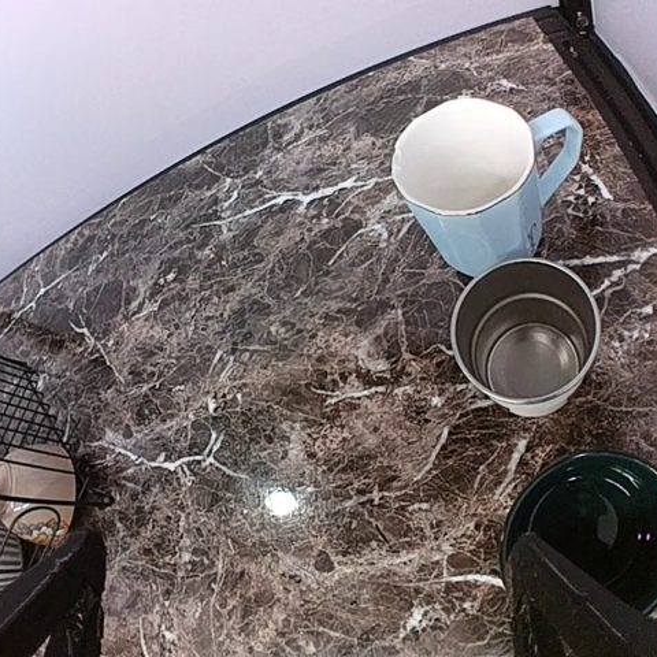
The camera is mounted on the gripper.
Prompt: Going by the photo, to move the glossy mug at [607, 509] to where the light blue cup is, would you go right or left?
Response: left

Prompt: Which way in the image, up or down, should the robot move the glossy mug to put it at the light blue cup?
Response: up

